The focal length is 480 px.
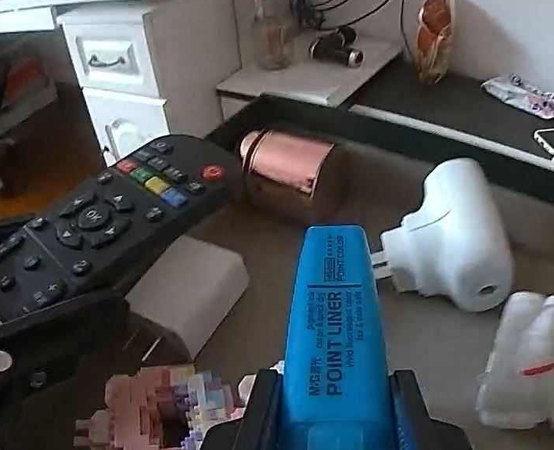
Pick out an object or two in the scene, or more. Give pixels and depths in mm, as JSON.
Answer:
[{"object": "copper can", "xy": [291, 175], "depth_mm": 237}, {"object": "blue highlighter marker", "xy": [334, 355], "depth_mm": 108}, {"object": "white box", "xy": [201, 293], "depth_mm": 205}, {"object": "white plug adapter", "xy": [455, 238], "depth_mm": 186}, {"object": "remote", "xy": [91, 230], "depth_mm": 142}]

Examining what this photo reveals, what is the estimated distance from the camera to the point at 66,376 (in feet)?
0.383

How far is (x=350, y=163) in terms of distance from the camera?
0.255 meters

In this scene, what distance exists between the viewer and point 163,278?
0.213m

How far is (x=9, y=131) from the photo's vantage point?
1.966 m

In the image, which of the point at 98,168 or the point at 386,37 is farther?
the point at 98,168

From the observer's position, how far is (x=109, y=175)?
0.523ft

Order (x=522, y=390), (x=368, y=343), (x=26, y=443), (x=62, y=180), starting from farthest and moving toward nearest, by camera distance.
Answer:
(x=62, y=180) → (x=26, y=443) → (x=522, y=390) → (x=368, y=343)

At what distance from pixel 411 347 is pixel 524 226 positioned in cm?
8.8

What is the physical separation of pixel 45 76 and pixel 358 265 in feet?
7.797

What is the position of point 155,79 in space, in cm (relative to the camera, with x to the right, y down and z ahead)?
(-24.3, -28.8, 90.5)

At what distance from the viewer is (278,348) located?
20.0 centimetres

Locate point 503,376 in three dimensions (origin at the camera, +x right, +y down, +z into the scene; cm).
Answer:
(7.4, 4.9, 14.1)

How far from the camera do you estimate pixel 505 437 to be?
0.514 feet

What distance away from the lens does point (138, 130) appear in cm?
104.0

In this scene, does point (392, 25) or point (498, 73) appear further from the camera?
point (392, 25)

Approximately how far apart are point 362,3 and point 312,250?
1.136 meters

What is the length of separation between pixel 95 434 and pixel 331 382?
10.5cm
